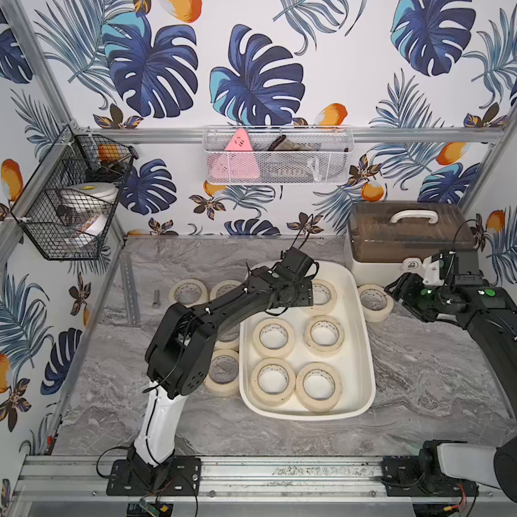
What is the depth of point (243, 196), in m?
1.140
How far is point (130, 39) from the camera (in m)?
0.782
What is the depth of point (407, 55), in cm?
81.0
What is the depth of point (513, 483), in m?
0.439
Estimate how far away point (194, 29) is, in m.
0.770
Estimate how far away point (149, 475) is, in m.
0.636
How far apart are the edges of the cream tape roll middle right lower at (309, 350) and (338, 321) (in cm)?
12.0
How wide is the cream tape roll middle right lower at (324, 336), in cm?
11.0
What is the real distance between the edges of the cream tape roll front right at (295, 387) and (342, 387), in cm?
11.8
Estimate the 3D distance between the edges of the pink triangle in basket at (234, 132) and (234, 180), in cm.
12.4
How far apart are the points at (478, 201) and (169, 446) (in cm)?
114.2
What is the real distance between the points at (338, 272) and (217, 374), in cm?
45.5
